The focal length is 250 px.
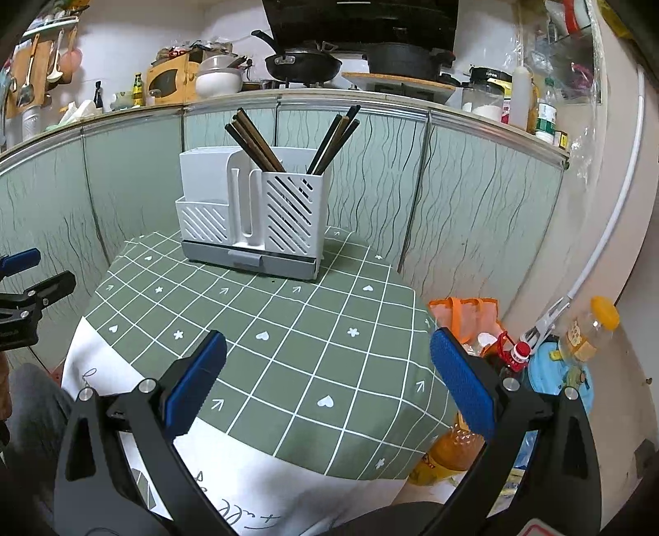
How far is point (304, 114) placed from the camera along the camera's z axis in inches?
25.78

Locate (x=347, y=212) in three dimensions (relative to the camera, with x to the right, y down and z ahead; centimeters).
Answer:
(6.2, -15.7, 76.7)

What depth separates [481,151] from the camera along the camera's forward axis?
530 mm

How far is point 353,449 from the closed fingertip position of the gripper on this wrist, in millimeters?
145

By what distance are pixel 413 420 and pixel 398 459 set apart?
5.8cm

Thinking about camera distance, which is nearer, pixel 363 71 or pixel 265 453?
pixel 265 453

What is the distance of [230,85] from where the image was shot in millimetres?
708

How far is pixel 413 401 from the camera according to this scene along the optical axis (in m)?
0.23

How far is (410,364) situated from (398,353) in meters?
0.02

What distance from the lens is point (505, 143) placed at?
49.3cm

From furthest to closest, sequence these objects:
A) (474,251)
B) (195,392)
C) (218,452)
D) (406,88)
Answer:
(406,88) → (474,251) → (218,452) → (195,392)

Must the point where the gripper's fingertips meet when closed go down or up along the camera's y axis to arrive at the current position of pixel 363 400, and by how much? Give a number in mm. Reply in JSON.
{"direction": "down", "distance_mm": 102}

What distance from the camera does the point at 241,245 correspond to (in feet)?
1.24

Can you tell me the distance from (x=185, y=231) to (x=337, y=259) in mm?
270

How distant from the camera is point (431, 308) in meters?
0.63

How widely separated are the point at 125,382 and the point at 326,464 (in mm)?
231

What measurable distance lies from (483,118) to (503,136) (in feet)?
0.24

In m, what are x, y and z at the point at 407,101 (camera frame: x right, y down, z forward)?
(0.215, -0.428, 0.548)

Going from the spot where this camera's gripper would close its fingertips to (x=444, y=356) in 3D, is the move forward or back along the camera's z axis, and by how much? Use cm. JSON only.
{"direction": "back", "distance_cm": 3.2}

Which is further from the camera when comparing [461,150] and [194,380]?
[461,150]

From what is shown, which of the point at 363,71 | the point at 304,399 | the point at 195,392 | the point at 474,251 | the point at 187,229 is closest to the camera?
the point at 195,392

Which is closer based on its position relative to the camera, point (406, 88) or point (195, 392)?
point (195, 392)

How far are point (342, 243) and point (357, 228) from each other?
0.30 metres

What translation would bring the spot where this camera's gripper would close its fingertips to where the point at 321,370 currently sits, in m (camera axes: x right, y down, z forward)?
(-0.007, 0.079, 0.127)

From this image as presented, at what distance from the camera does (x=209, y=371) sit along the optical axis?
89mm

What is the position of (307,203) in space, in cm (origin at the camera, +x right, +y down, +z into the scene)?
(-2.6, -7.7, 32.4)

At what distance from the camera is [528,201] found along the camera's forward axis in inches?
21.07
